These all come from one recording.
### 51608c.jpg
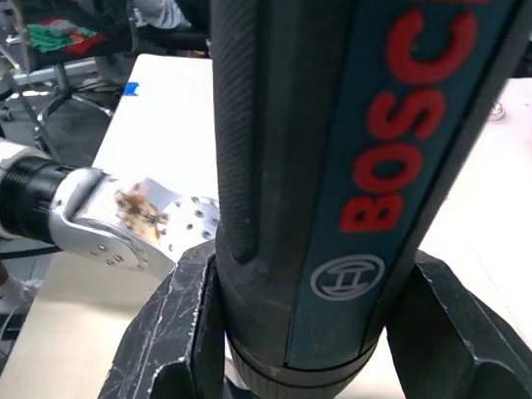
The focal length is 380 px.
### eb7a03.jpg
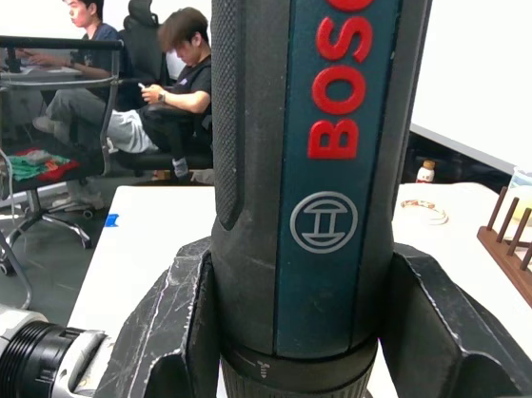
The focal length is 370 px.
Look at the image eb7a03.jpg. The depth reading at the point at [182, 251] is three inches.
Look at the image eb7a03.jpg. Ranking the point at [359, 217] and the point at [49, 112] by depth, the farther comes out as the point at [49, 112].
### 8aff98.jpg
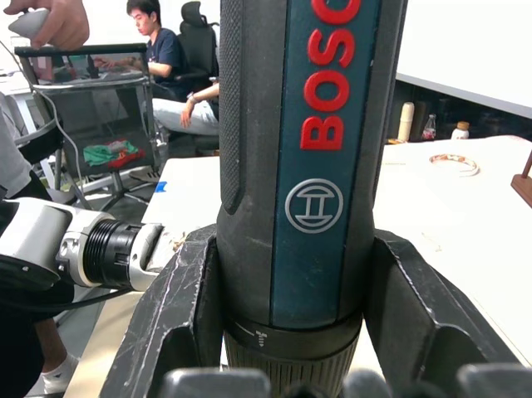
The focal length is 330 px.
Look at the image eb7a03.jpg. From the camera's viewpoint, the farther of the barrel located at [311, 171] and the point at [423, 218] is the point at [423, 218].
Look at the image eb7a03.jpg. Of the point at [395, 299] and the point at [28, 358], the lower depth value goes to the point at [395, 299].
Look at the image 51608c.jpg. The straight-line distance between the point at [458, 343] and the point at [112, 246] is nine inches.
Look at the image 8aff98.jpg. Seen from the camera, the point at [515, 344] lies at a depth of twelve inches.
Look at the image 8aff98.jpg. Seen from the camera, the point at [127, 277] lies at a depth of ten inches.
